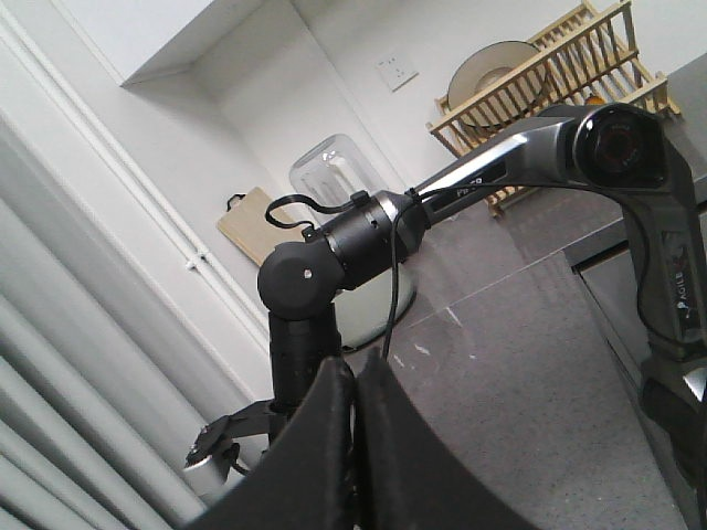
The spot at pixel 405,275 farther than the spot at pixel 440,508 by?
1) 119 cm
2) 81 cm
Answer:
1
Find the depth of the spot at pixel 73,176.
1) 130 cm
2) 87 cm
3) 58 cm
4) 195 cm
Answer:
2
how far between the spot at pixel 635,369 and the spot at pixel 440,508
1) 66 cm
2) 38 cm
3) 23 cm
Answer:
1
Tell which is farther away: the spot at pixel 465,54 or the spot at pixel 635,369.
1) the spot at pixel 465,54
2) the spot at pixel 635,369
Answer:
1
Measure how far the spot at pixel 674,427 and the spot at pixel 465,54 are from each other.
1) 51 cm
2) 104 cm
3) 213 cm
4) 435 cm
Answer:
2
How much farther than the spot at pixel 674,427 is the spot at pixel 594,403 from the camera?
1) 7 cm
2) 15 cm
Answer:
2
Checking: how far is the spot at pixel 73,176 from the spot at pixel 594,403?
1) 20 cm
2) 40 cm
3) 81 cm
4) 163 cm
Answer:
3
